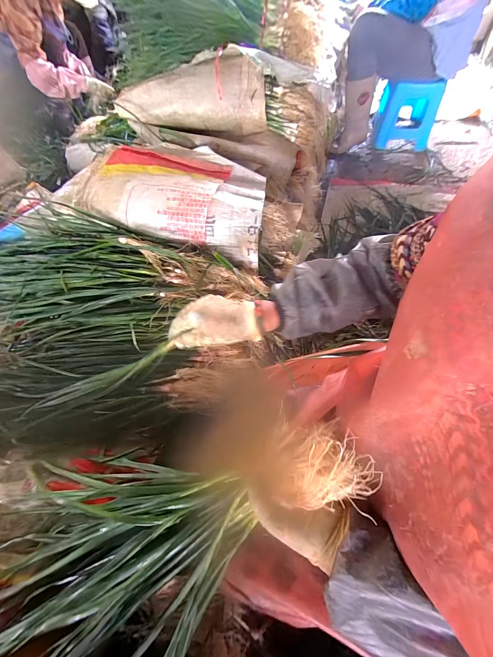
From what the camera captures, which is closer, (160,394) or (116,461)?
(116,461)

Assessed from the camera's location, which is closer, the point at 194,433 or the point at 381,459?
the point at 381,459

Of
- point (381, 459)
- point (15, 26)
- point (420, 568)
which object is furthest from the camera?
point (15, 26)

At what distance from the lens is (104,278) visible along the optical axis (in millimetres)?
528

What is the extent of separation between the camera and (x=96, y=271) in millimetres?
530

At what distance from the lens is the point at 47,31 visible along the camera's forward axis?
4.292ft

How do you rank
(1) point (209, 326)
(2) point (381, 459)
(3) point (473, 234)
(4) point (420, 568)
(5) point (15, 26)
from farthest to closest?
(5) point (15, 26), (1) point (209, 326), (2) point (381, 459), (4) point (420, 568), (3) point (473, 234)

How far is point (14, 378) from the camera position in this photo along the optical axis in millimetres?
499

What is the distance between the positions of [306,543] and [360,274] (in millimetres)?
317

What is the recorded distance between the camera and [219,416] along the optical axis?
491mm

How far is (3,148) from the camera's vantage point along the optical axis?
1.267m

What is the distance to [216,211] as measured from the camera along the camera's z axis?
572 mm

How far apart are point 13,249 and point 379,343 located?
795 millimetres

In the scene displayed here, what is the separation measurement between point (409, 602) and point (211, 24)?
48.88 inches

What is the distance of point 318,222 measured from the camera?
3.814 ft

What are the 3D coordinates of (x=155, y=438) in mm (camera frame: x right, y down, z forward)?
(-163, 197, 479)

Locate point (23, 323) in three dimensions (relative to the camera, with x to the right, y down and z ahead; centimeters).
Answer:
(-45.0, -1.1, 54.0)

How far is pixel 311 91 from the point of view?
79.4 centimetres

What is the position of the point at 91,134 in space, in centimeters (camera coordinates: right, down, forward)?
(-77.2, -96.6, 133.7)

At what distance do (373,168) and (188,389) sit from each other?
161.1cm

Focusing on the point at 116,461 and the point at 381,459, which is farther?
the point at 116,461

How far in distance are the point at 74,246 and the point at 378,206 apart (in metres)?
1.245

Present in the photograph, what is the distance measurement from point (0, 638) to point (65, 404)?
280mm
